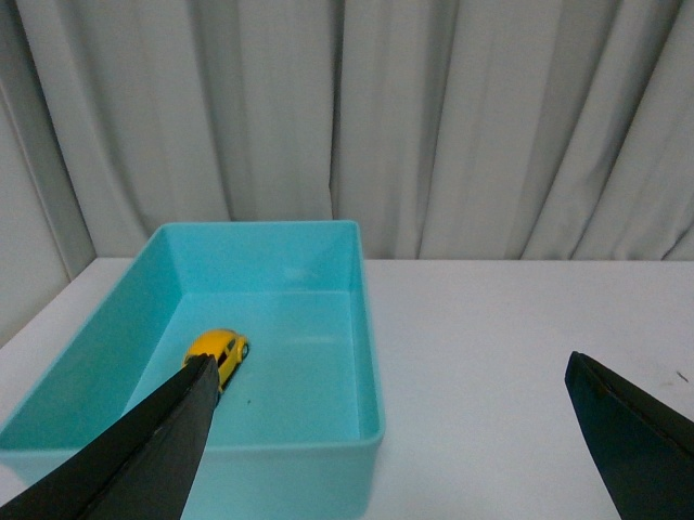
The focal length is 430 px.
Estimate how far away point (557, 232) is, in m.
0.593
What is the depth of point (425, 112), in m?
0.502
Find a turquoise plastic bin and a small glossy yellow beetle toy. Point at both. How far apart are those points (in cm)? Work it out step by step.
Turquoise plastic bin: pixel (297, 430), depth ≈ 38.2 cm
Small glossy yellow beetle toy: pixel (222, 343), depth ≈ 40.9 cm
Offset across the image ≈ 10.3 cm
Depth offset = 40.9 - 38.2 = 2.7 cm
Straight-line distance = √(offset across the image² + depth offset²) = √(10.3² + 2.7²) = 10.6 cm
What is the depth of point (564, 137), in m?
0.533
